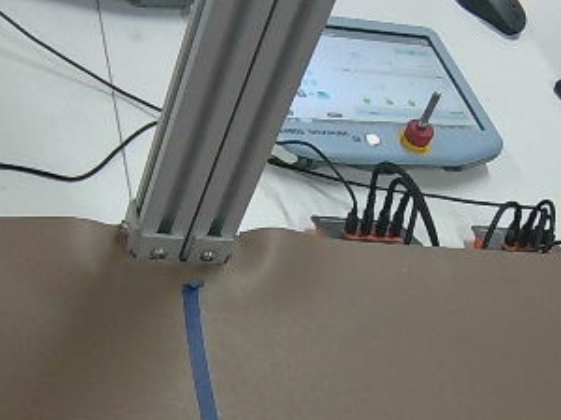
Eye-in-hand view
The distance from the camera to the spot at pixel column 539, row 193 is 960 millimeters.
Seen from the camera, of the spot at pixel column 96, row 394 and the spot at pixel column 6, row 94 the further one is the spot at pixel column 6, row 94.
The camera is separated from the spot at pixel column 539, row 43 by 1211 millimeters.
Between the spot at pixel column 249, row 394 and the spot at pixel column 77, row 8, the one that comes first in depth is the spot at pixel column 249, row 394.
The spot at pixel column 83, row 333 has a depth from the camera of 516 millimeters.
